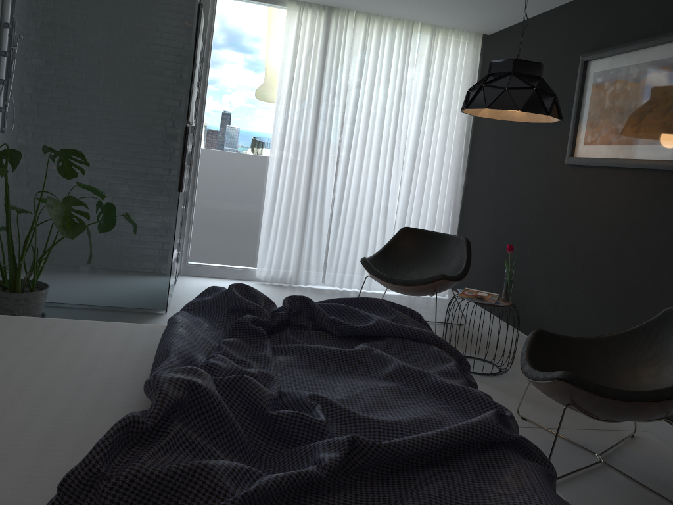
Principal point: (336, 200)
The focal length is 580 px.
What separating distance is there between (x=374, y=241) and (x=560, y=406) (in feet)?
8.10

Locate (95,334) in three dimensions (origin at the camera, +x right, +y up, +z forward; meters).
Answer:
(-0.87, -0.48, 2.10)

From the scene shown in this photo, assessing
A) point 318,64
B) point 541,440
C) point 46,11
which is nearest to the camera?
point 541,440

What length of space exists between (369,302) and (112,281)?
2.25 meters

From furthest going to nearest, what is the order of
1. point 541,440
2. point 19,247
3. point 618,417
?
point 19,247 → point 541,440 → point 618,417

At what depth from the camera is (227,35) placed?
5.05 metres

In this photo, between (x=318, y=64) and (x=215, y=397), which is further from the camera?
(x=318, y=64)

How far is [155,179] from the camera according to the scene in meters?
3.84

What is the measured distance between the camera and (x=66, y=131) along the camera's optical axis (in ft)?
12.2

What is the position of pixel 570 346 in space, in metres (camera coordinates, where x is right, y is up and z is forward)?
(1.16, -0.72, 2.87)

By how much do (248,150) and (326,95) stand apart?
852mm

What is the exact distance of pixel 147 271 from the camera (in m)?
3.88

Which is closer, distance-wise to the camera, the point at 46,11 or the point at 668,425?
the point at 668,425

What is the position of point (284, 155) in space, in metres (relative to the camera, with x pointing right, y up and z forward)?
(-0.46, 0.40, 5.15)

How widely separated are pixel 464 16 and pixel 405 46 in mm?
611

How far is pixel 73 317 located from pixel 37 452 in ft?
8.24

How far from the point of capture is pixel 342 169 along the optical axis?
526cm

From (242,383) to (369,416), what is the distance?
0.33 m

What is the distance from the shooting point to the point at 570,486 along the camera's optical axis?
2314 millimetres

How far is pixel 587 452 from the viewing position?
2.64m

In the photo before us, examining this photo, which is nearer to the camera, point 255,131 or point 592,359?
point 592,359

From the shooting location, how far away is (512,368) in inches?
145

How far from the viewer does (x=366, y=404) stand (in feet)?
5.19
